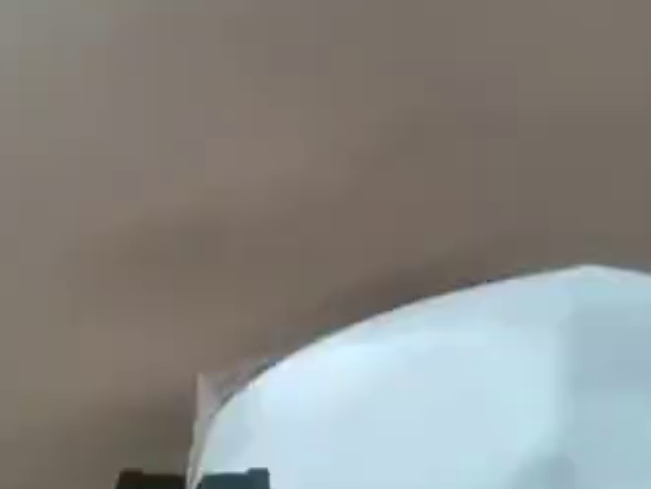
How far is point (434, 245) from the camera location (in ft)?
0.958

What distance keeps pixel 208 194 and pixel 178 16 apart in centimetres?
6.2

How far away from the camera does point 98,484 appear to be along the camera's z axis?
0.952 feet

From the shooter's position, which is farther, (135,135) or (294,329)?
(294,329)

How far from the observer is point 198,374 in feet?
0.943

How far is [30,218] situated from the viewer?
263 mm

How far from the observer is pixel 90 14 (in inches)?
9.93

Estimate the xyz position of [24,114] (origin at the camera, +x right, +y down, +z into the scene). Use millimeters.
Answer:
(-105, -45, 255)

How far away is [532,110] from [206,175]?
4.77 inches

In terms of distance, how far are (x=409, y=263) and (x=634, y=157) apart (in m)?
0.093

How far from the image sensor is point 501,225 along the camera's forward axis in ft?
0.967

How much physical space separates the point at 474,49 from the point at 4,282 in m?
0.189

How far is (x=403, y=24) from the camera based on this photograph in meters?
0.271

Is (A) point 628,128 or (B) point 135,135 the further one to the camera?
(A) point 628,128

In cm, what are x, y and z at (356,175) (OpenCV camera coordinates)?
(1.1, -2.5, 28.1)

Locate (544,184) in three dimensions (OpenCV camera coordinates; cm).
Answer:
(8.1, -2.2, 29.4)

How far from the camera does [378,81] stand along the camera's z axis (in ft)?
0.900

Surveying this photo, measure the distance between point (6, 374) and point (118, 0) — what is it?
14.3cm

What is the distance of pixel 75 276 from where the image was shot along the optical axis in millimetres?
270

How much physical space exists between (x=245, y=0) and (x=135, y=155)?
65 mm
